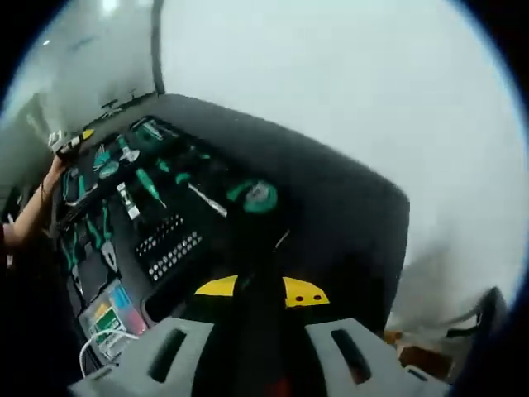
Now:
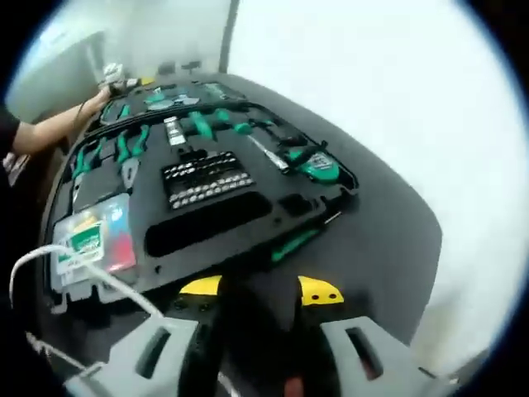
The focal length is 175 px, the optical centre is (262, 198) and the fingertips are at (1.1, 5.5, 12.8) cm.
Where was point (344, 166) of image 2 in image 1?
[282, 186]
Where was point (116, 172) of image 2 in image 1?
[100, 259]
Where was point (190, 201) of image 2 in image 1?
[163, 271]
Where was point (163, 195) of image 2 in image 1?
[142, 272]
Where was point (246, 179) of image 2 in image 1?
[197, 237]
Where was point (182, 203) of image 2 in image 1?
[158, 274]
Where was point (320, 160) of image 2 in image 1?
[257, 192]
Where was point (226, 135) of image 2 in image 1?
[171, 191]
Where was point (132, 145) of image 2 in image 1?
[101, 227]
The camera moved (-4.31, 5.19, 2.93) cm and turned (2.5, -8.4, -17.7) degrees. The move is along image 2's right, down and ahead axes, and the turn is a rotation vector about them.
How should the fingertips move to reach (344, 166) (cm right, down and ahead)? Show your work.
Match in image 1: (282, 186)
Lens distortion: too large to triangulate
Depth by eye ≈ 21.4 cm
Right of the camera ≈ 10.9 cm
Down from the camera ≈ -4.2 cm
From the fingertips = (right, down, depth) - fingertips = (10.9, -4.2, 21.4) - (1.1, 5.5, 12.8) = (9.8, -9.7, 8.6) cm
Between the fingers? no
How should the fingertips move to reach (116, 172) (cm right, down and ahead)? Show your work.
Match in image 1: (100, 259)
Lens distortion: too large to triangulate
Depth by eye ≈ 14.5 cm
Right of the camera ≈ -16.5 cm
Down from the camera ≈ -2.9 cm
From the fingertips = (right, down, depth) - fingertips = (-16.5, -2.9, 14.5) - (1.1, 5.5, 12.8) = (-17.6, -8.4, 1.7) cm
Between the fingers? no
